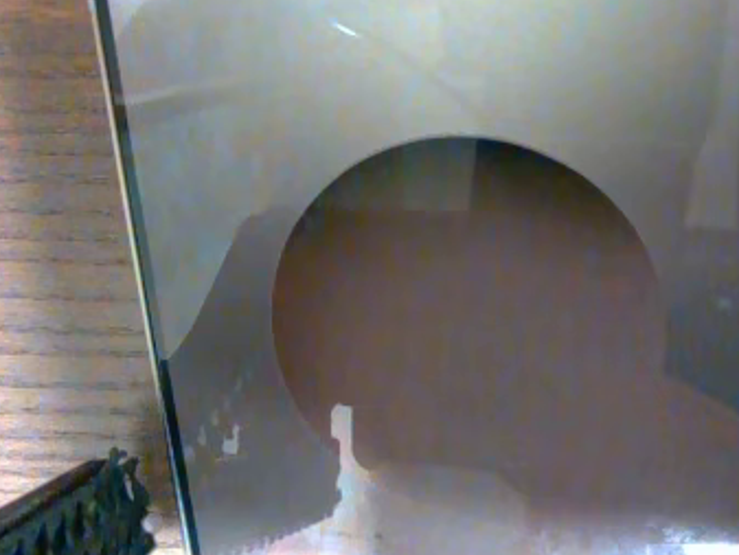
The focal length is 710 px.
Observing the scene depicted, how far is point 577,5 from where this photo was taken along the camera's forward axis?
6.7 cm

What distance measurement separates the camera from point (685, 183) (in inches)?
2.75

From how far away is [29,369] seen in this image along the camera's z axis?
10.7cm

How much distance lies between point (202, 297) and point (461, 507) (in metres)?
0.041

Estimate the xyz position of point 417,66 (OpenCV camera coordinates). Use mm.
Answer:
(5, -22, 73)

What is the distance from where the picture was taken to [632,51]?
0.067 m

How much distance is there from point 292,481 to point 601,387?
0.041 metres

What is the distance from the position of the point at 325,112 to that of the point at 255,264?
0.77 inches

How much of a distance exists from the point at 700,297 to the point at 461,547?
4.4cm

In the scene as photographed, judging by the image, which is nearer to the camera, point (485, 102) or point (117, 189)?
point (485, 102)

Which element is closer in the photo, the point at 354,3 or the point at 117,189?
the point at 354,3

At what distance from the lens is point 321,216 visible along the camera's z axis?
0.267 feet

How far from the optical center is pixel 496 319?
0.264 ft

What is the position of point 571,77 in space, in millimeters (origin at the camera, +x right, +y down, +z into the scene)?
(20, -20, 69)

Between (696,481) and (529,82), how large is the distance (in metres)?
0.051

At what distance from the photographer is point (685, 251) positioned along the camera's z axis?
0.237 feet

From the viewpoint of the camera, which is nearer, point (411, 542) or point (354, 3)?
point (354, 3)

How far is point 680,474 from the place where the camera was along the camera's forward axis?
8.1 centimetres

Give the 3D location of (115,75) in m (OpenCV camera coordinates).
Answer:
(-0.027, -0.022, 0.081)

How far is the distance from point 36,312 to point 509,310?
0.211 ft

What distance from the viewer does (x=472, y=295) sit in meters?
0.080
